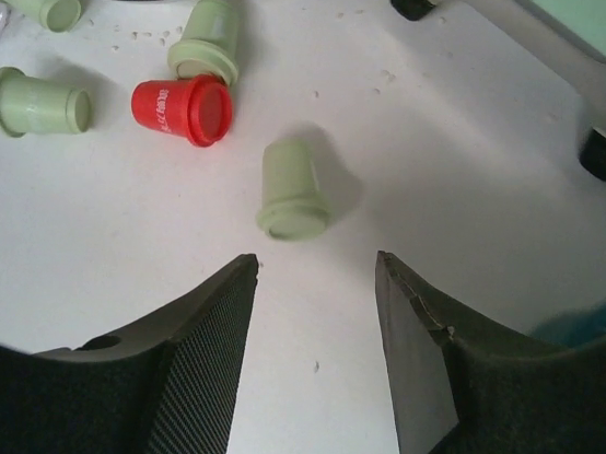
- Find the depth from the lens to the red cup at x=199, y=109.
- About 204 mm.
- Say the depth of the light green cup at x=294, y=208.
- It's roughly 189 mm from the lens.
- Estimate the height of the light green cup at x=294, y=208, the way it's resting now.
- I'd say 33 mm.
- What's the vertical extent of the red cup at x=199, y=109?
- I'd say 33 mm.
